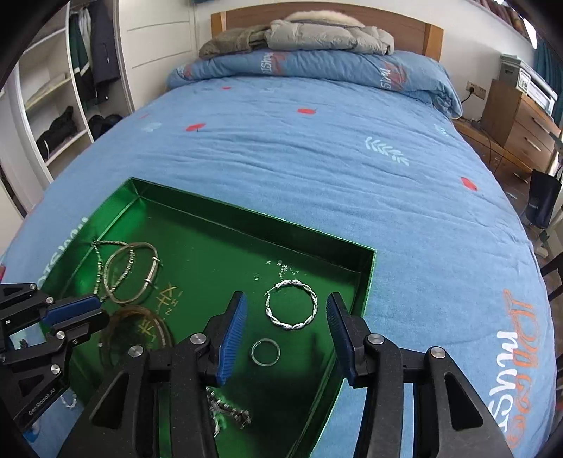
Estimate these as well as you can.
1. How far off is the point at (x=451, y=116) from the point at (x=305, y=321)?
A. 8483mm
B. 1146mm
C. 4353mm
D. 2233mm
B
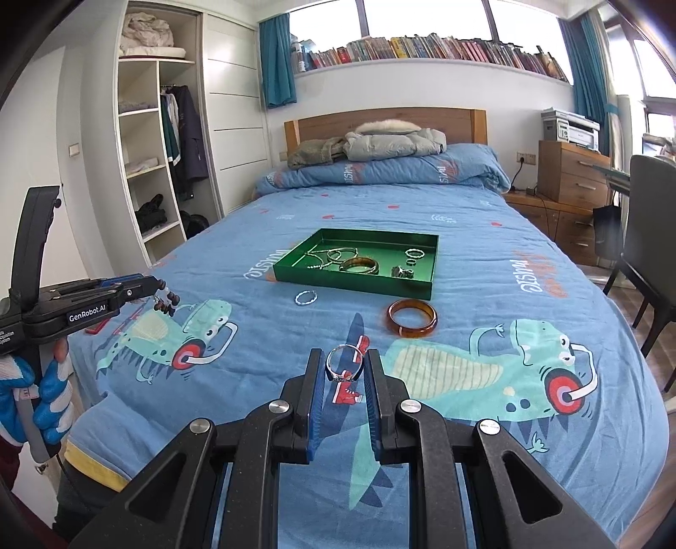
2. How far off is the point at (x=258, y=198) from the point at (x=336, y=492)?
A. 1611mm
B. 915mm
A
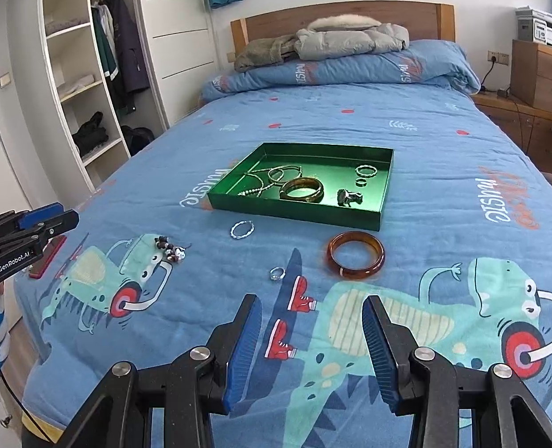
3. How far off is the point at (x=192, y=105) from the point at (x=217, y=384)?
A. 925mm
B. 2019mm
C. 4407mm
B
